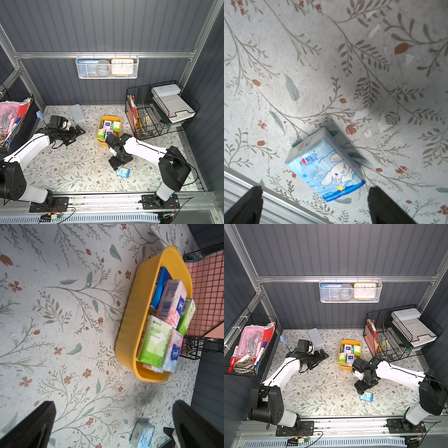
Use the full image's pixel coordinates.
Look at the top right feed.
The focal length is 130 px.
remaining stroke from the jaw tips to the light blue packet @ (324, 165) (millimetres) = 36
